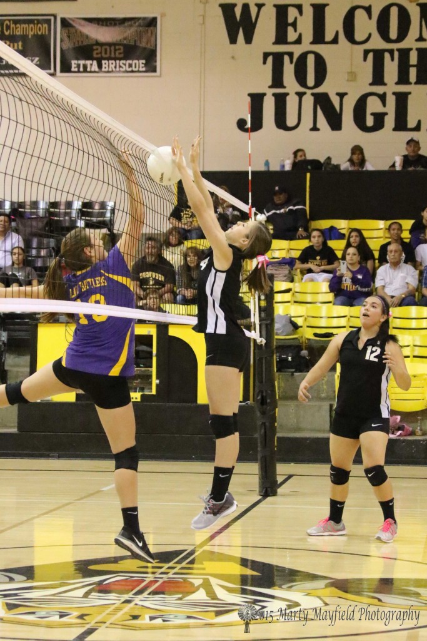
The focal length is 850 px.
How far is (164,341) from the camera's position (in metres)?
10.4

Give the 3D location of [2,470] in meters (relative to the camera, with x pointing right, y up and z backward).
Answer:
(-2.30, -1.63, -9.30)

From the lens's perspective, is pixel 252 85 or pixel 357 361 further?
pixel 252 85

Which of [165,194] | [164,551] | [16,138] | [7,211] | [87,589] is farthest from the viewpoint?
[16,138]

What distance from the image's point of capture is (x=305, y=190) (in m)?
14.5

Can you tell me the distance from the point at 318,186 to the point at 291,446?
5.84 metres

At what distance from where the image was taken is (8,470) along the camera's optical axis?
30.5ft

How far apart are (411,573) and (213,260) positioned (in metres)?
2.18

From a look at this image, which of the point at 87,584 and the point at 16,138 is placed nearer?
the point at 87,584

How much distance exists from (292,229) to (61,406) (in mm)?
5595

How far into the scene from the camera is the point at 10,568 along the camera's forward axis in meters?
4.97

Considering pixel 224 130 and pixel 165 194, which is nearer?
pixel 165 194

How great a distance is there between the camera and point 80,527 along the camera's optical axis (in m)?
6.27

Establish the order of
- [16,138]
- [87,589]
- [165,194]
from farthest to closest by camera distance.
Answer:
[16,138], [165,194], [87,589]

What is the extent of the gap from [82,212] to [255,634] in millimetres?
10878

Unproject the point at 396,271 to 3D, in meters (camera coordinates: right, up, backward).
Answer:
(2.64, 0.70, -12.34)

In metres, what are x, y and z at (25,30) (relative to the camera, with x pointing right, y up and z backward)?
(-3.61, 5.58, -16.42)

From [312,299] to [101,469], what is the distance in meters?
4.47

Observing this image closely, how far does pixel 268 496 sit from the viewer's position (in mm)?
7828

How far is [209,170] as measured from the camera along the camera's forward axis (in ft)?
51.4

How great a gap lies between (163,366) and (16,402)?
5605 mm

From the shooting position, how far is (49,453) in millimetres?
10336

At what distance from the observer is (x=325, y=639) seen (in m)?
3.64
